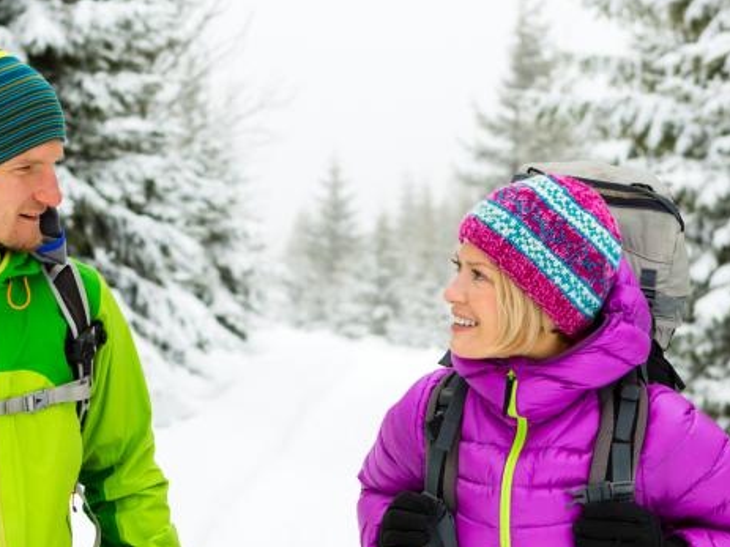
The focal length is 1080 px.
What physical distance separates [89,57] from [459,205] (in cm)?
5237

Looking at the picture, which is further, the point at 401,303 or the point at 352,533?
the point at 401,303

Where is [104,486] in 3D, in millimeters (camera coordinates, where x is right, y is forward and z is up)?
(-657, 2650, -537)

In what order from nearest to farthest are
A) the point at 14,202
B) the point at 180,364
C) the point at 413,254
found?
the point at 14,202 → the point at 180,364 → the point at 413,254

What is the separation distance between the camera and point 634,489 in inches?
95.1

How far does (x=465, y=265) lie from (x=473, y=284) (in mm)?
79

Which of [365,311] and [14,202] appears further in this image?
[365,311]

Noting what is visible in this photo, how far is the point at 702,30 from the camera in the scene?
1426cm

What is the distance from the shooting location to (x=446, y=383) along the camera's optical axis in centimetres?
270

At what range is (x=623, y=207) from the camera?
111 inches

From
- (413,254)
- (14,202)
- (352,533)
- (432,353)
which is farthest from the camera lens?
(413,254)

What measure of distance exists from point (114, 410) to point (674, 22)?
13.1 m

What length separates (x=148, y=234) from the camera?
40.0ft

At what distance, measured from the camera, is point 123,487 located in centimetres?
264

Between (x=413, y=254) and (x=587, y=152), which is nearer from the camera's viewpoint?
(x=587, y=152)

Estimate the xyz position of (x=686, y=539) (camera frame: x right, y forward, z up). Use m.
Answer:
(0.71, 2.41, -0.59)

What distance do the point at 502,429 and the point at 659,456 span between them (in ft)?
1.17

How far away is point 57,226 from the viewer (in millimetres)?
2544

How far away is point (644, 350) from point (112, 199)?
10.0 m

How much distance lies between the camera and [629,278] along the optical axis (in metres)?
2.63

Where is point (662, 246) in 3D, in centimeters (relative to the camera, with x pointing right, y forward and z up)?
(75, 282, 6)

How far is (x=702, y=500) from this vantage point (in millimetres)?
2453

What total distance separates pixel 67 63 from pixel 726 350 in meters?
8.61
